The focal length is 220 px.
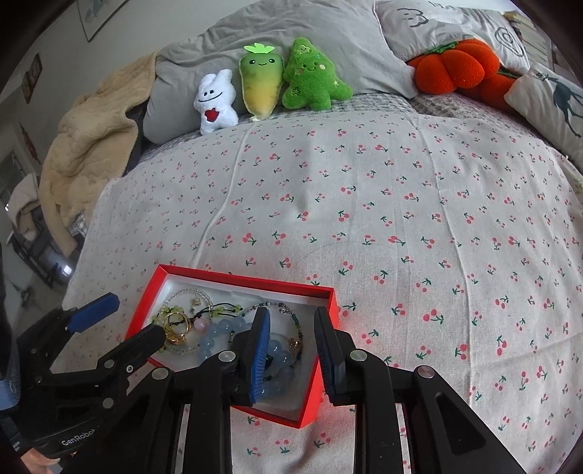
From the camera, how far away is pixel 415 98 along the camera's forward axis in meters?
0.457

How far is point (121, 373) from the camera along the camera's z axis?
81mm

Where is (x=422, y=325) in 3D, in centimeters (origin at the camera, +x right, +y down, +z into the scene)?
(10.7, 5.6, 15.6)

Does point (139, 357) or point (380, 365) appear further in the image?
point (139, 357)

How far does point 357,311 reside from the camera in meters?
0.181

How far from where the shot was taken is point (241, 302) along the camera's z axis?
0.174 metres

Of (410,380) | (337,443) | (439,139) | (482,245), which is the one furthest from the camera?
(439,139)

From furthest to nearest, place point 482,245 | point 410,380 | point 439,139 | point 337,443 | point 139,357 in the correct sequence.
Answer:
point 439,139 → point 482,245 → point 337,443 → point 139,357 → point 410,380

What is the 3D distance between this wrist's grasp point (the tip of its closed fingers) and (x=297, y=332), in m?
0.026

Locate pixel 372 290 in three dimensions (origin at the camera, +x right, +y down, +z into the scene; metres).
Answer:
(0.069, 0.029, 0.185)

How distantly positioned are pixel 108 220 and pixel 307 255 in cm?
58.4

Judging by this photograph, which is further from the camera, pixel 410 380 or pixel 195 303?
pixel 195 303

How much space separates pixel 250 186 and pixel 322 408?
0.945 feet

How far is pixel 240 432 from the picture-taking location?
139 millimetres

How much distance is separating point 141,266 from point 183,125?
533 millimetres

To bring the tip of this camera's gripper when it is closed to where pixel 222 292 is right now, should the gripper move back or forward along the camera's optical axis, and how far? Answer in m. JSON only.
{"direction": "forward", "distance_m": 0.053}

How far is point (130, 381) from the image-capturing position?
17.6 centimetres

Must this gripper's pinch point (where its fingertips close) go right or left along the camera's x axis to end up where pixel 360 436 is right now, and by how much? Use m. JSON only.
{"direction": "right", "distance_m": 0.018}

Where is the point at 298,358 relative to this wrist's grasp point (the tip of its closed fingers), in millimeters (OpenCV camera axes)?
(3, 32, 10)

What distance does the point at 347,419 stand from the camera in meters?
0.130

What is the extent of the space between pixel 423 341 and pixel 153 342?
196mm

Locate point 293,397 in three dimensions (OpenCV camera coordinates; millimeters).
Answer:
(0, 89, 122)

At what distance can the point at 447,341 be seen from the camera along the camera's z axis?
0.141m

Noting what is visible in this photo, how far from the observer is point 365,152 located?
272 millimetres

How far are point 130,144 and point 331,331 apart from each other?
896 millimetres

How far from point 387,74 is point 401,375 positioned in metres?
0.671
